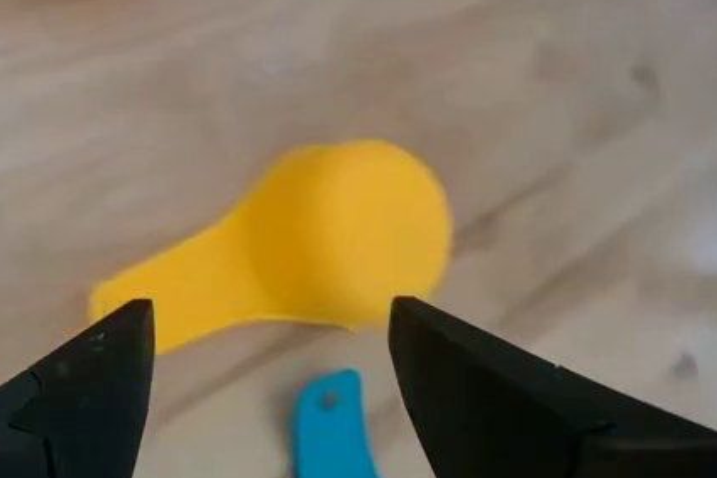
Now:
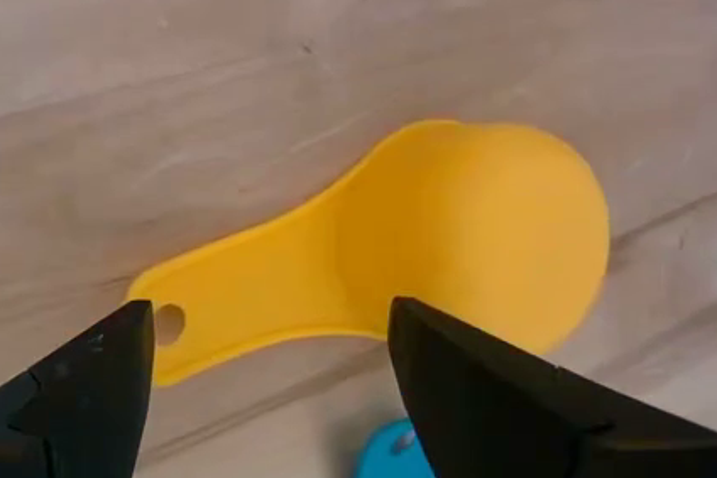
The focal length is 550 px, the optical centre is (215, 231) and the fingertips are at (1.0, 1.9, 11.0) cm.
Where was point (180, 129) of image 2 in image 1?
[114, 177]
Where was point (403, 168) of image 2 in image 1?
[285, 182]
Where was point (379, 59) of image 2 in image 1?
[261, 108]
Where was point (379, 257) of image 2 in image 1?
[284, 255]
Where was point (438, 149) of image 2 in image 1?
[306, 165]
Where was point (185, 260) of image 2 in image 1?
[132, 273]
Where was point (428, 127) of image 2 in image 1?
[303, 152]
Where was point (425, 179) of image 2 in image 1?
[299, 187]
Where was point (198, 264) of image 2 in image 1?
[143, 274]
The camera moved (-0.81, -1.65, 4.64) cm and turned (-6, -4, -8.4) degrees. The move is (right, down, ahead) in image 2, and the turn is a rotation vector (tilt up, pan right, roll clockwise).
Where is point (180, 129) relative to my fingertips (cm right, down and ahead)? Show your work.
In image 1: (114, 177)
Lens distortion: small
Corrected for the turn = (114, 177) rotated by (6, 4, 8.4) degrees = (165, 107)
Shift in y = 107 - 129 = -22 px
Pixels from centre = 107 - 231 = -124 px
Depth = (focal length × move down - pixels from centre × move ahead) / shift = (550 × (-1.65) - (-124) × 4.64) / (-22) = (-907.5 - (-575.36)) / (-22) = -332.14 / (-22) = 15.1 cm
Right of the camera = (x - centre x) × depth / focal length = (180 - 215) × 15.1 / 550 = -1.0 cm
Down from the camera = (y - centre y) × depth / focal length = (129 - 231) × 15.1 / 550 = -2.8 cm
Offset = (right, down, depth) - fingertips = (-1.0, -2.8, 15.1) - (1.0, 1.9, 11.0) = (-2.0, -4.7, 4.1) cm
Between the fingers? no
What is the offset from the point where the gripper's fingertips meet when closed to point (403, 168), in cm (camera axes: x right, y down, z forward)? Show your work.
In image 1: (285, 182)
Lens distortion: small
Corrected for the turn = (285, 182) rotated by (6, 4, 8.4) degrees = (337, 136)
Shift in x = 337 - 403 = -66 px
Pixels from centre = 337 - 215 = 122 px
Depth = (focal length × move right - pixels from centre × move ahead) / shift = (550 × (-0.81) - 122 × 4.64) / (-66) = (-445.5 - 566.08) / (-66) = -1011.58 / (-66) = 15.3 cm
Right of the camera = (x - centre x) × depth / focal length = (403 - 215) × 15.3 / 550 = 5.2 cm
Down from the camera = (y - centre y) × depth / focal length = (168 - 231) × 15.3 / 550 = -1.8 cm
Offset = (right, down, depth) - fingertips = (5.2, -1.8, 15.3) - (1.0, 1.9, 11.0) = (4.2, -3.7, 4.3) cm
Between the fingers? no
